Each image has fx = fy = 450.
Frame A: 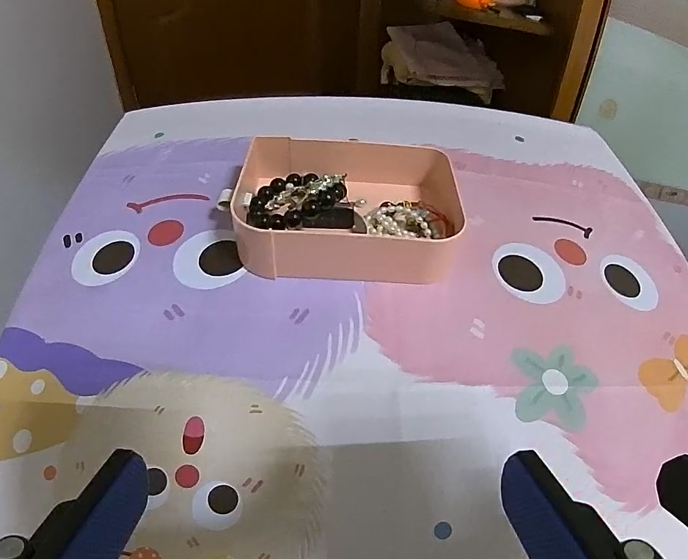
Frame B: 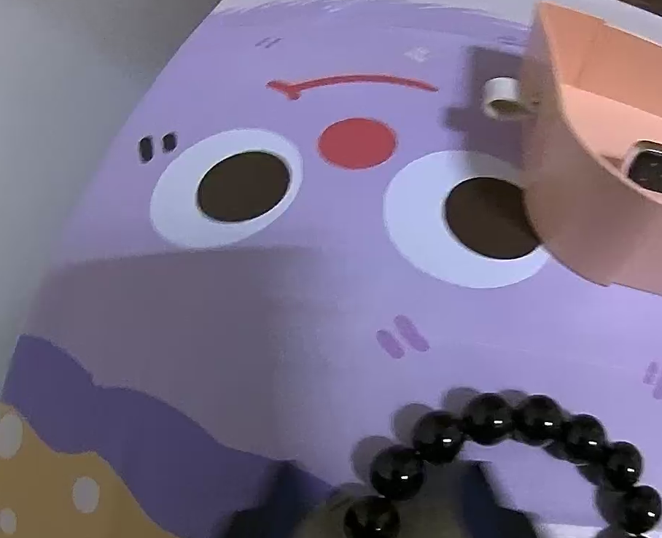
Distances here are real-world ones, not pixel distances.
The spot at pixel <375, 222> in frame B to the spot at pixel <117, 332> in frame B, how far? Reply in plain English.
10.4 cm or so.
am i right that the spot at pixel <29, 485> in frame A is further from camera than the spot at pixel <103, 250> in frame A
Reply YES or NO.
NO
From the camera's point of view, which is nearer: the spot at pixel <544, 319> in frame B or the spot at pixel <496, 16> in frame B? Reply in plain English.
The spot at pixel <544, 319> in frame B, it seems.
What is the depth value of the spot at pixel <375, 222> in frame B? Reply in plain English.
16.6 cm from the camera.
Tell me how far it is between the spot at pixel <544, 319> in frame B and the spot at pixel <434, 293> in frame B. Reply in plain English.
Looks like 3.9 cm.
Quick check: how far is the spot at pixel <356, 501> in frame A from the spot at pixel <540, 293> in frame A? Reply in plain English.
Roughly 22.4 cm.
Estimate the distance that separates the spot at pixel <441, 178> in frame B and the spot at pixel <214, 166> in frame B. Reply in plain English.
roughly 9.6 cm
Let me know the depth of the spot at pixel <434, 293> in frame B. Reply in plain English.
Approximately 14.8 cm.
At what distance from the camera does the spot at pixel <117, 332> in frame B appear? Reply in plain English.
Somewhere near 15.3 cm.
